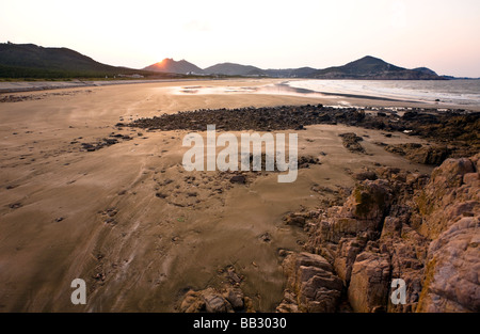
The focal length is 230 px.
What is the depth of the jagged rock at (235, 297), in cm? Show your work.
Opposite edges: (226, 287), (243, 308)
Actual size ≈ 38.1 cm
Size in pixels = √((243 - 226)² + (308 - 287)²) = 27 px
Distance = focal length × actual size / size in pixels = 230 × 38.1 / 27 = 324.6 cm
